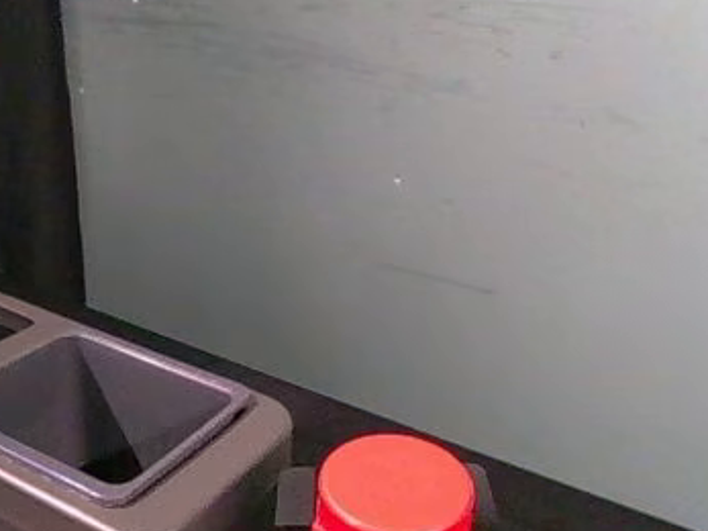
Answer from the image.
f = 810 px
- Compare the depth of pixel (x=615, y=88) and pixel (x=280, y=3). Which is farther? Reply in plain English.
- That would be pixel (x=280, y=3).
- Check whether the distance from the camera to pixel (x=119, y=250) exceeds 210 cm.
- no
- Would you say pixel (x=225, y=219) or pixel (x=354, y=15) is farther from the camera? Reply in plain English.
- That's pixel (x=225, y=219).
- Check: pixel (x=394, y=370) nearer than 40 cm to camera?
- no
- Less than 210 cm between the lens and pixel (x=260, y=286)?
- yes
